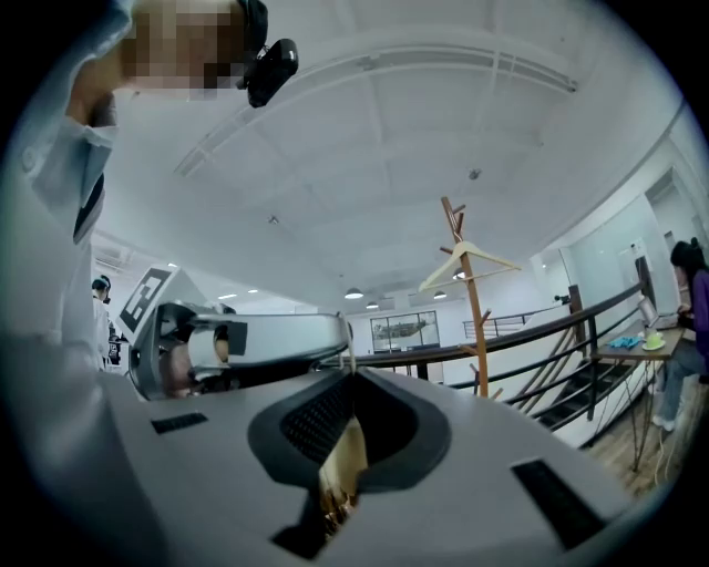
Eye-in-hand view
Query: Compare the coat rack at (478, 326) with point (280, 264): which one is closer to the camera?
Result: That's the coat rack at (478, 326).
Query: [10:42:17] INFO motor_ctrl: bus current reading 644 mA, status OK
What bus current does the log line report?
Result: 644 mA
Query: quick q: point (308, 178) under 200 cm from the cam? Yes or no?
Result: No
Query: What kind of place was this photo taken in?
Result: An indoor room by a staircase
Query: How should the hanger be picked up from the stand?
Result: Lift its hook gently off the peg
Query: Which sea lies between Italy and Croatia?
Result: The Adriatic Sea lies between Italy and Croatia.
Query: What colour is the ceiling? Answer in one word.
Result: White
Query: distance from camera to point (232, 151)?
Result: Approximately 164 cm.
